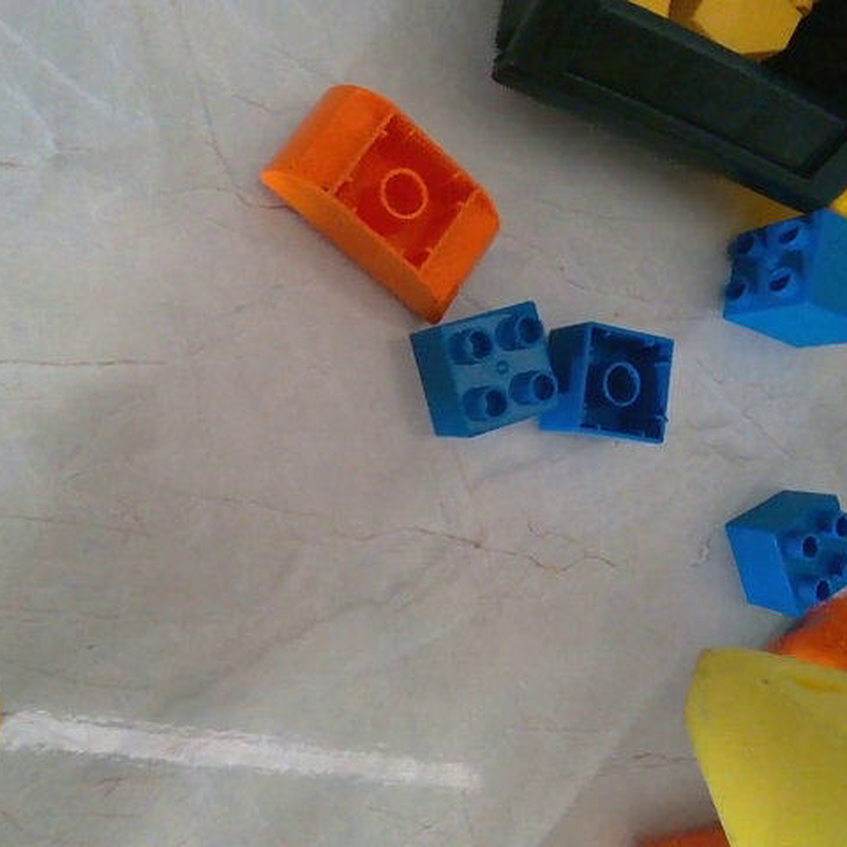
Input: When the orange lego @ [357, 168] and the studs-up blue brick @ [816, 277] are slid together sideways, which edge of the studs-up blue brick @ [816, 277] makes contact, left or right?
Output: Left.
Input: If a robot correctly reported which side of the orange lego @ [357, 168] the studs-up blue brick @ [816, 277] is on, what did it report, left or right?
Output: Right.
